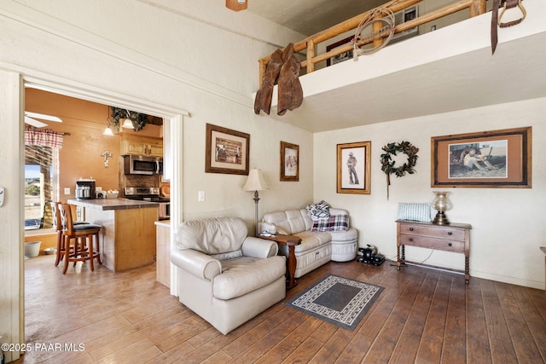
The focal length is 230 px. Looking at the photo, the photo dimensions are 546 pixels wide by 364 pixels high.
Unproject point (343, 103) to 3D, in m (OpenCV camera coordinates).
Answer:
(0.96, -1.07, 3.14)

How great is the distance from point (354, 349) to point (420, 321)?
2.73 ft

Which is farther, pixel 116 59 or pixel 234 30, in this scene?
pixel 234 30

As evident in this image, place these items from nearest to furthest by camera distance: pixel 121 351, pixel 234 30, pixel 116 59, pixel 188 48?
pixel 121 351 → pixel 116 59 → pixel 188 48 → pixel 234 30

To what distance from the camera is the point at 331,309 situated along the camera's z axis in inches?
94.0

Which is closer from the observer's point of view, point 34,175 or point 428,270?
point 428,270

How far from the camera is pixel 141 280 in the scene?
3105 mm

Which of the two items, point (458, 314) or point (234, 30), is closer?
point (458, 314)

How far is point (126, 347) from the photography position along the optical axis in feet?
6.01

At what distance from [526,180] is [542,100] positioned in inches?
40.2

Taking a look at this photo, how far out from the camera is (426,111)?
346cm

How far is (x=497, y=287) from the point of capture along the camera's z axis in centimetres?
294

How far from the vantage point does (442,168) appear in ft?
11.6

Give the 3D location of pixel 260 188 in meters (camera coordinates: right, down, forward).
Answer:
(-0.17, 0.09, 3.12)

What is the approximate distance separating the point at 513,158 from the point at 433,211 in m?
1.16

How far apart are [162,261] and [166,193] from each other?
4080 mm

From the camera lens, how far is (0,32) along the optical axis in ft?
5.43

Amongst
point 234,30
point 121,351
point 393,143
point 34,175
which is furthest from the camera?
point 34,175

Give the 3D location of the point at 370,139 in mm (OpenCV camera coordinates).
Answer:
(1774, -775, 4203)

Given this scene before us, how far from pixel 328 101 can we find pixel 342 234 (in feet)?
6.98

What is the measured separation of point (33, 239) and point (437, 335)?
248 inches

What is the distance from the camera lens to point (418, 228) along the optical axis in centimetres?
338

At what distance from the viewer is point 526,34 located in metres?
1.78
